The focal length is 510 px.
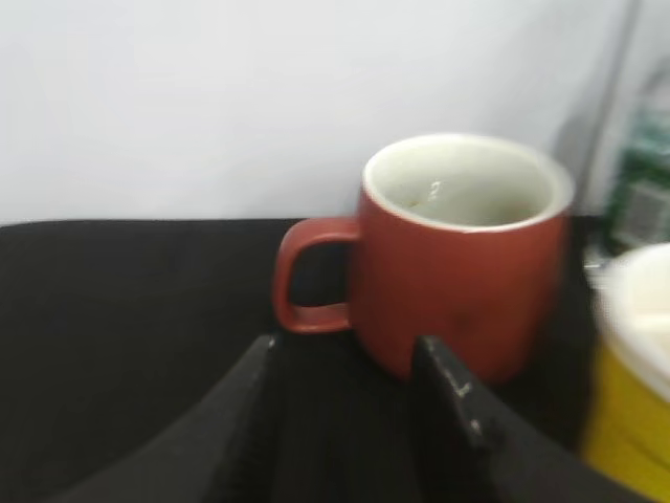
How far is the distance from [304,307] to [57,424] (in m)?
0.13

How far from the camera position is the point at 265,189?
14.29 inches

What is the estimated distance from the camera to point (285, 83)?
323 mm

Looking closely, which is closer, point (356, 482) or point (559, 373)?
point (356, 482)

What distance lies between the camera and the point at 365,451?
0.22 metres

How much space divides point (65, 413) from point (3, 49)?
8.76 inches

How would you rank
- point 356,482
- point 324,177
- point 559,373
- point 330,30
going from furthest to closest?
point 324,177 > point 330,30 > point 559,373 > point 356,482

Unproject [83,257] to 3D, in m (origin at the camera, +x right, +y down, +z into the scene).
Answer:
(-0.169, 0.015, 0.348)

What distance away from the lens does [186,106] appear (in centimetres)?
33.3

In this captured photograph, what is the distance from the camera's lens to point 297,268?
0.33 m

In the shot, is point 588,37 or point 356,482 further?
point 588,37

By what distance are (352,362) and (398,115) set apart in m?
0.16

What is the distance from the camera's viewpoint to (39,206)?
0.38 metres

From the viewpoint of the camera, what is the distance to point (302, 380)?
254mm

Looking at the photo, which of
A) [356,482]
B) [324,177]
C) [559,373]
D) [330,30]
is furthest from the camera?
[324,177]

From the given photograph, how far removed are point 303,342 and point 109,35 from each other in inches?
8.47

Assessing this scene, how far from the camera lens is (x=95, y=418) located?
240 mm

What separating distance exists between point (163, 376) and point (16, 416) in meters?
0.07

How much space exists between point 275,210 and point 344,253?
0.07 m

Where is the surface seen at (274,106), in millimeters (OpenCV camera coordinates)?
(-39, -82, 331)

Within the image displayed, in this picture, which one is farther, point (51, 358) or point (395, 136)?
point (395, 136)

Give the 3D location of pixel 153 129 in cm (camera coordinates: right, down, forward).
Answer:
(-12.0, -6.9, 34.2)

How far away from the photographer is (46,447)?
228mm
